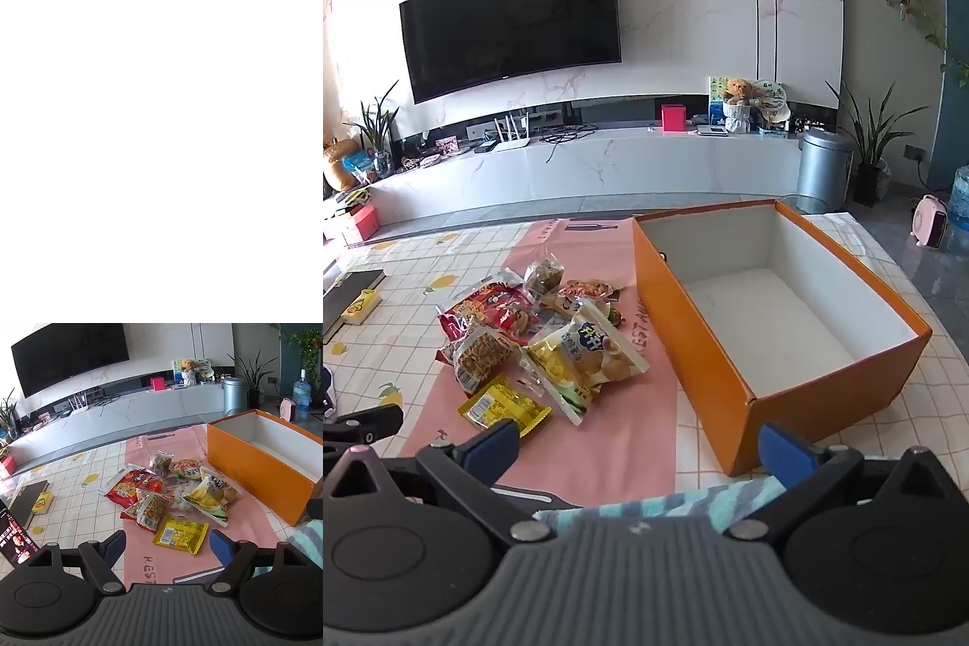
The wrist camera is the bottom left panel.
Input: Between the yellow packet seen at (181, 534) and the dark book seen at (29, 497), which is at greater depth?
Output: dark book
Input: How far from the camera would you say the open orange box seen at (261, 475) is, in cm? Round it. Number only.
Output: 34
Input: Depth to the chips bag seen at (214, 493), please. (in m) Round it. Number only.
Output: 0.35
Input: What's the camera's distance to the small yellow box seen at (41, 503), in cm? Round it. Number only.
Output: 45
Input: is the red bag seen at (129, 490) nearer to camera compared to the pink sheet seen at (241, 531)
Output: Nope.
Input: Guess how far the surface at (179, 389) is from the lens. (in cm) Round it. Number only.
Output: 166
